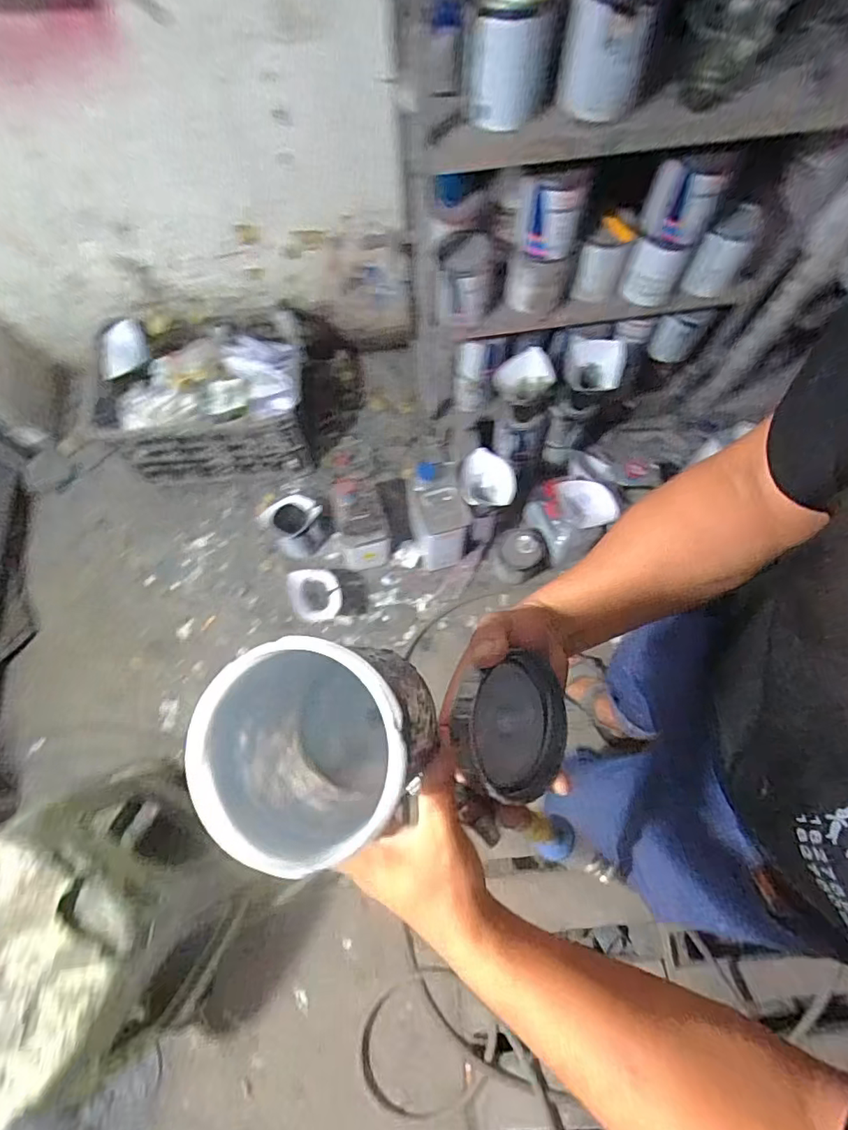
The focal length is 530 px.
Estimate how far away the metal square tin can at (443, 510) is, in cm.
130.5
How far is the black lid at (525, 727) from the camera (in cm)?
36.6
